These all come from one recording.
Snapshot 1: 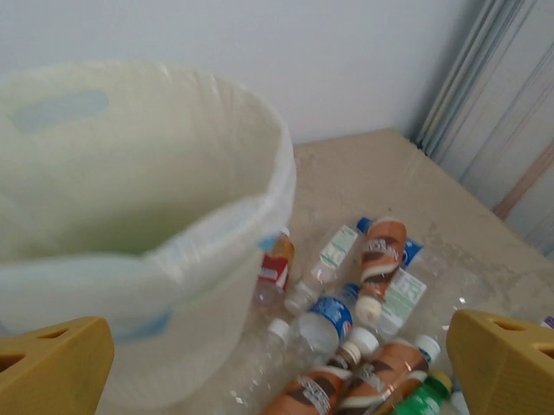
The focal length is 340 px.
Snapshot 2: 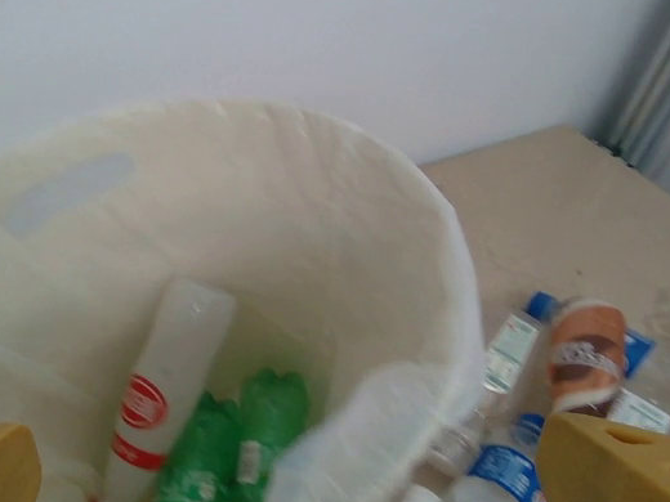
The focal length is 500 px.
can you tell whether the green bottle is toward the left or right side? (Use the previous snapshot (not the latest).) right
